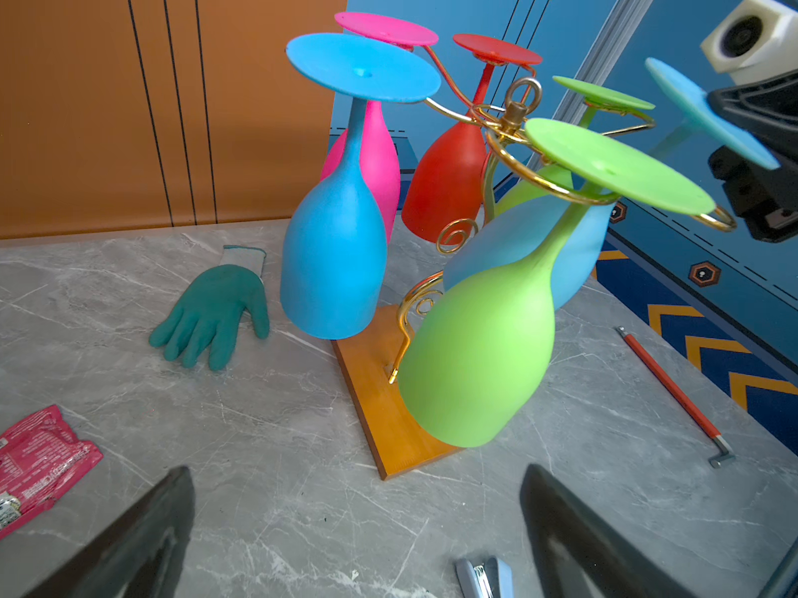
Hey, quick one: is the blue stapler or the green glove farther from the gripper's fingertips? the green glove
In this photo, which way must the green glove travel vertically to reach the pink packet: up or down? down
If the robot picked up the blue stapler, would it need to carry it left or right to reach the pink packet? left
Is it true that advancing the gripper 8 centimeters would make its fingertips overshoot the pink packet? no
